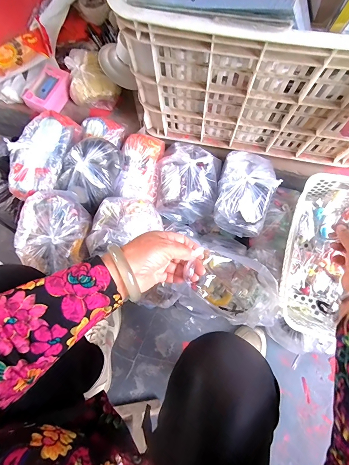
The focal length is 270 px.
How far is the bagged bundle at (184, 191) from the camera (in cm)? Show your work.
Edges: (190, 144), (190, 226)
Real size ≈ 17.9 cm
Size in pixels = 226 − 144 = 82 px
Distance = focal length × real size / size in pixels = 270 × 17.9 / 82 = 58.9 cm
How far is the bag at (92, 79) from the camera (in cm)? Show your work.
Edges: (71, 49), (111, 110)
Real size ≈ 17.2 cm
Size in pixels = √((111 − 71)² + (110 − 49)²) = 73 px
Distance = focal length × real size / size in pixels = 270 × 17.2 / 73 = 63.6 cm
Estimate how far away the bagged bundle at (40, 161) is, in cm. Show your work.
Edges: (59, 114), (13, 195)
Real size ≈ 19.2 cm
Size in pixels = √((59 − 13)² + (195 − 114)²) = 93 px
Distance = focal length × real size / size in pixels = 270 × 19.2 / 93 = 55.7 cm
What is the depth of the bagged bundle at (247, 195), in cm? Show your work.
Edges: (260, 155), (229, 233)
Real size ≈ 17.5 cm
Size in pixels = √((260 − 229)² + (233 − 155)²) = 84 px
Distance = focal length × real size / size in pixels = 270 × 17.5 / 84 = 56.2 cm
